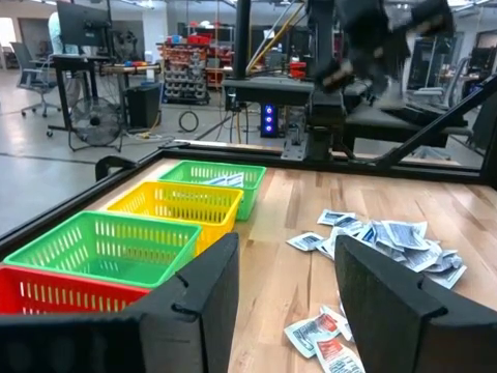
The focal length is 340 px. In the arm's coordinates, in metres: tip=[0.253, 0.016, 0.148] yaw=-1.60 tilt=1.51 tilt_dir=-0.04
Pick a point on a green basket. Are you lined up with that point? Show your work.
Green basket: pixel (128, 250)
Spot straight below the gripper: below the picture
Error right in the picture ≈ -0.160 m
Error up in the picture ≈ 0.242 m
Picture right, in the arm's axes = (cos(yaw), sin(yaw)) = (cos(-1.60), sin(-1.60)) = (-0.029, -1.000)
Picture up, in the arm's axes = (-sin(yaw), cos(yaw)) = (1.000, -0.029)
Move = error right × picture right + error up × picture up = -0.160 × (-0.029, -1.000) + 0.242 × (1.000, -0.029) = (0.247, 0.153) m
Goal = tip + move = (0.253, 0.016) + (0.247, 0.153) = (0.500, 0.169) m
Distance to move = √(0.247² + 0.153²) = 0.291 m
Lined up (within 0.02 m)? 0.291 ≥ 0.02, so no
